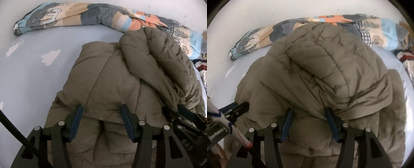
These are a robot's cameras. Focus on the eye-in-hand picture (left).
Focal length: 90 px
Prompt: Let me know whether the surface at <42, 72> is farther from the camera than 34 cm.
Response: no

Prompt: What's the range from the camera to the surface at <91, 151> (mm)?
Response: The camera is 112 mm from the surface at <91, 151>.

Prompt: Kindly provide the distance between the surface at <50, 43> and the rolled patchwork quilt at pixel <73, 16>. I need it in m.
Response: 0.220 m

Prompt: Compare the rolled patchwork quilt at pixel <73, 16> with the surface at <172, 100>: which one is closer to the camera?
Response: The surface at <172, 100> sits closer.

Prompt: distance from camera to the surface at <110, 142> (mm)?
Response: It's roughly 110 mm from the lens.

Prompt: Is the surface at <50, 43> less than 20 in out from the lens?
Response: yes

